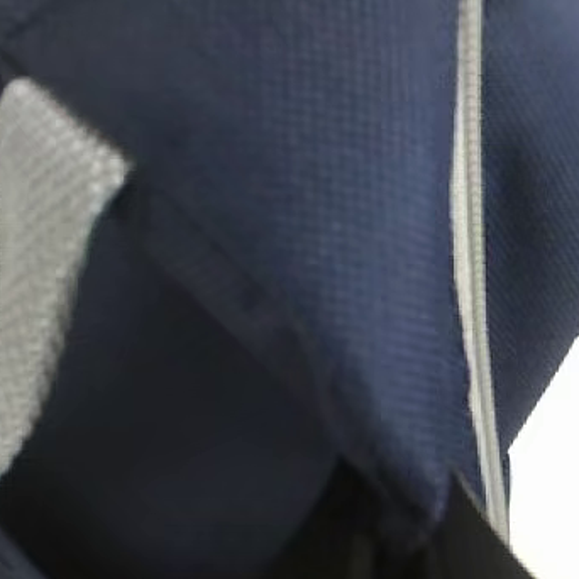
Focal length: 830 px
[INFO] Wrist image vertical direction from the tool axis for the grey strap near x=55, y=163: up
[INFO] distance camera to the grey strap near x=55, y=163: 10.1 cm
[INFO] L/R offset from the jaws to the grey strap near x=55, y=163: left by 4.1 cm
